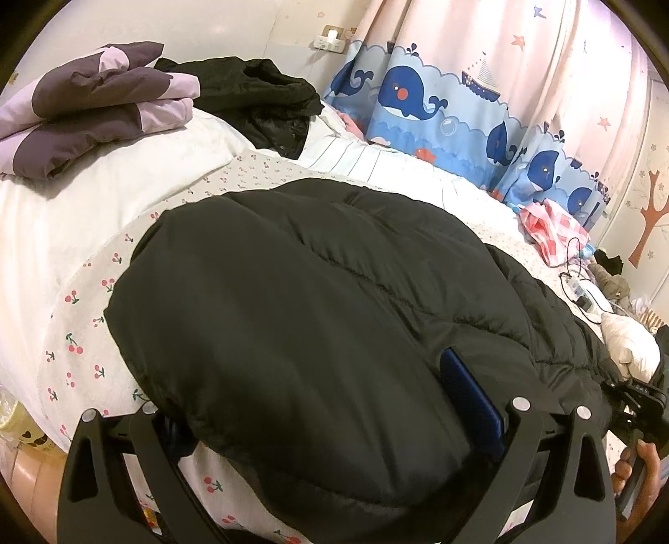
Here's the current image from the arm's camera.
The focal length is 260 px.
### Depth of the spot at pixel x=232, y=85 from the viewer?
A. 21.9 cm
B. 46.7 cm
B. 46.7 cm

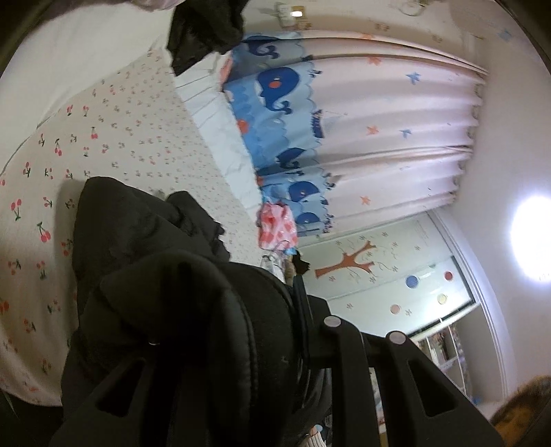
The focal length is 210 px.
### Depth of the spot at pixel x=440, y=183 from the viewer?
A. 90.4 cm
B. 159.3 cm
B. 159.3 cm

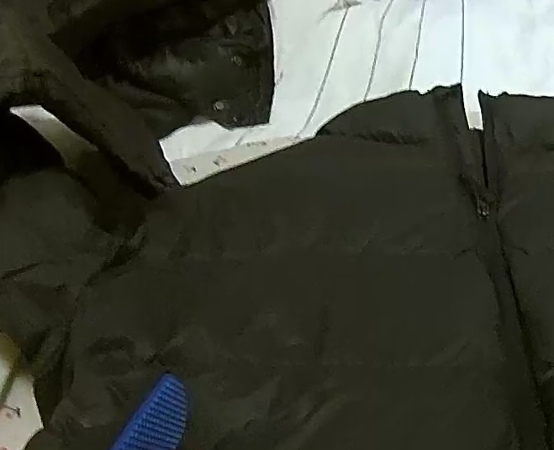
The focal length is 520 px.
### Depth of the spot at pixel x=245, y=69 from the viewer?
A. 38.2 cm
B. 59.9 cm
B. 59.9 cm

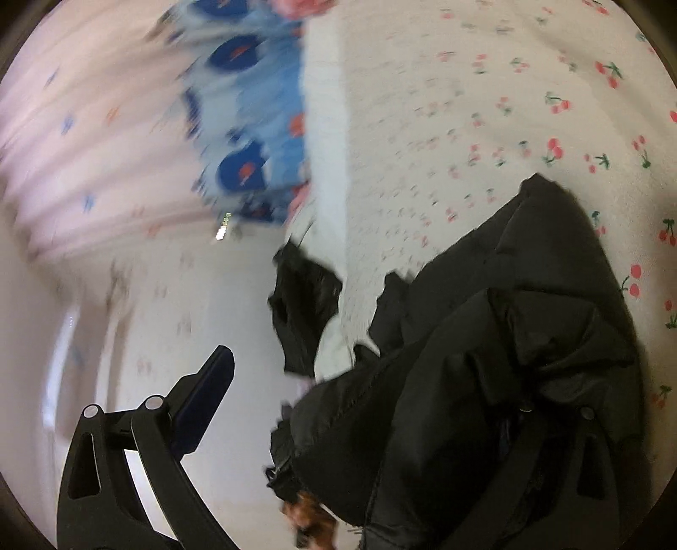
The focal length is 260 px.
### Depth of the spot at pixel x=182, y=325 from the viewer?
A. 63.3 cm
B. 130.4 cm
B. 130.4 cm

